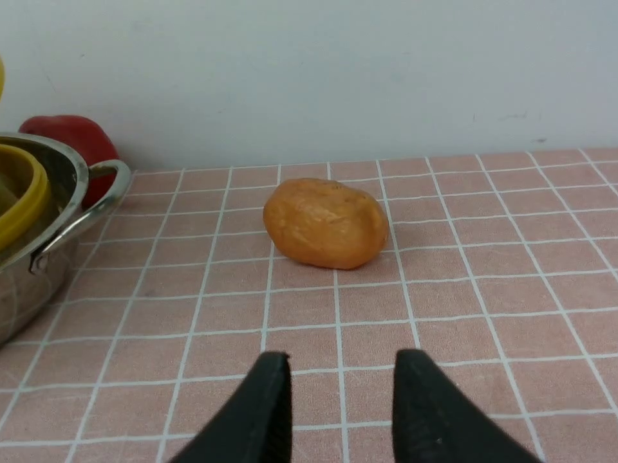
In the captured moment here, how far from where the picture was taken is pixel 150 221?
0.507m

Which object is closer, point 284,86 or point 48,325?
point 48,325

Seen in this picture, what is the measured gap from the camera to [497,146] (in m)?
0.573

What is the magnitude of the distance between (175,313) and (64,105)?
28.3 cm

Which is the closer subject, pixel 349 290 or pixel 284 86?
pixel 349 290

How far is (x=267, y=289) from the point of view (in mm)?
413

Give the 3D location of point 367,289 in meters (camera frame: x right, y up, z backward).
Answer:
(0.041, -0.040, -0.402)

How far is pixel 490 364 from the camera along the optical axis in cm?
33.1

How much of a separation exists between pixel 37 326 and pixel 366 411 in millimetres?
235

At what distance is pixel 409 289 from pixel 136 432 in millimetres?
194

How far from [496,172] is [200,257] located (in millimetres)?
278

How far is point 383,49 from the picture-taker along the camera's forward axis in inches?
20.54

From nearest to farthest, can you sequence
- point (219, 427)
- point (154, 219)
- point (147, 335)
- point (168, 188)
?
point (219, 427), point (147, 335), point (154, 219), point (168, 188)

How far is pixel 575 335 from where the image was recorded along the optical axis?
0.343 metres

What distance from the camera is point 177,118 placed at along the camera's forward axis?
1.871 ft

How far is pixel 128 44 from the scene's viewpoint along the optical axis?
0.531 meters

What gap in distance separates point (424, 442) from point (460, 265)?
0.340 metres

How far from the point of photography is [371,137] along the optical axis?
0.572 m

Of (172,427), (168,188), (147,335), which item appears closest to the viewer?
(172,427)

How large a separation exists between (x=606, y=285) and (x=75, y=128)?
440mm

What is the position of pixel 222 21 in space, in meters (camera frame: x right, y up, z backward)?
(-0.075, 0.183, -0.515)

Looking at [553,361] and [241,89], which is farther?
[241,89]

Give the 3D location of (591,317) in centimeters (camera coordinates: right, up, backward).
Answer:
(17.3, -5.3, -35.4)
